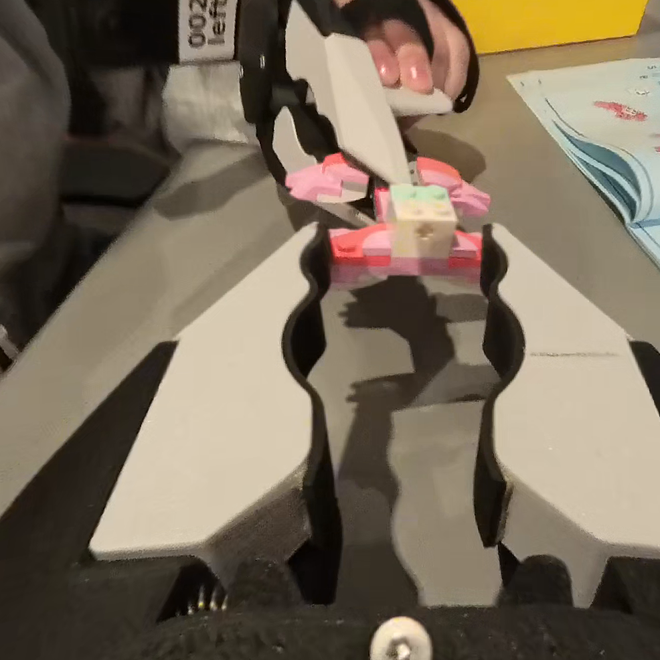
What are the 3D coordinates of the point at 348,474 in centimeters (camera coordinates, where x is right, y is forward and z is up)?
(0.8, 19.7, -5.0)

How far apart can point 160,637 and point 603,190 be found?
0.29m

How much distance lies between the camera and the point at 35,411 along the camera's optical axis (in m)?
0.24

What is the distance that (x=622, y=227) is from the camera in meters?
0.26

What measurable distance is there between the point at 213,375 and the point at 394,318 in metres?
0.16

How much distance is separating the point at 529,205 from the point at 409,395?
0.14 meters

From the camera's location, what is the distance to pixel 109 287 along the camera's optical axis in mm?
281

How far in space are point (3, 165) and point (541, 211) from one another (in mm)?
265

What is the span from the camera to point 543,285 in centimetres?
10.3

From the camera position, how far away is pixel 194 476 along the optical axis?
0.08m

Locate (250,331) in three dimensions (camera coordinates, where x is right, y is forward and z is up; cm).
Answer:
(-1.3, 10.0, 0.0)

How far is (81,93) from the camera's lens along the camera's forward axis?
36.8 cm

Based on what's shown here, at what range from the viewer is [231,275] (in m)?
0.28

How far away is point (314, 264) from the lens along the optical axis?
0.396 feet

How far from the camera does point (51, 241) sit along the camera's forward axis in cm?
32.5

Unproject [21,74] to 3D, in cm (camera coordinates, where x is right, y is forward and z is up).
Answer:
(-14.9, 27.8, 12.7)
